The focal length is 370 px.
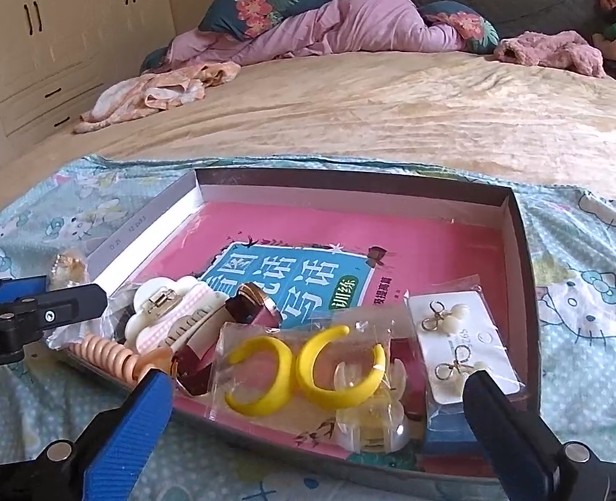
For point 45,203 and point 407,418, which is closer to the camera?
point 407,418

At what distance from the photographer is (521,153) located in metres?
0.407

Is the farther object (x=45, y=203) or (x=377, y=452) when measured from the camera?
(x=45, y=203)

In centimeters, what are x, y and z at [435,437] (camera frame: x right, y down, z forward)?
(5.1, 7.5, 12.8)

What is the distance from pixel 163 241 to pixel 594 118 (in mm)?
783

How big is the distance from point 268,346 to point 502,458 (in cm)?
10.7

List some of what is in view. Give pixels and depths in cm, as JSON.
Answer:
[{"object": "shallow box", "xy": [524, 251], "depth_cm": 19.9}, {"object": "purple quilt", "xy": [369, 24], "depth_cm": 117.8}]

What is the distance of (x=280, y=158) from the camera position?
1.418 ft

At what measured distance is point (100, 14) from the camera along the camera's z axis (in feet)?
5.968

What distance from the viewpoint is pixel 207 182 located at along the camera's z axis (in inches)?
14.37

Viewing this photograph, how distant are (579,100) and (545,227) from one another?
64.9cm

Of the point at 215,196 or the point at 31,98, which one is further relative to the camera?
the point at 31,98

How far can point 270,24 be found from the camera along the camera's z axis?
122.6 cm

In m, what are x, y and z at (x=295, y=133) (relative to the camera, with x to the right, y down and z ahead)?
(-0.019, -0.170, 0.516)

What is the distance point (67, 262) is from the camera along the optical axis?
19.9 centimetres

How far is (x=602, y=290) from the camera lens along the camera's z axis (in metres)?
0.204

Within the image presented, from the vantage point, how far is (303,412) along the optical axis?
17.2cm

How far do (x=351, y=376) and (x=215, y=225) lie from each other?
0.231 m
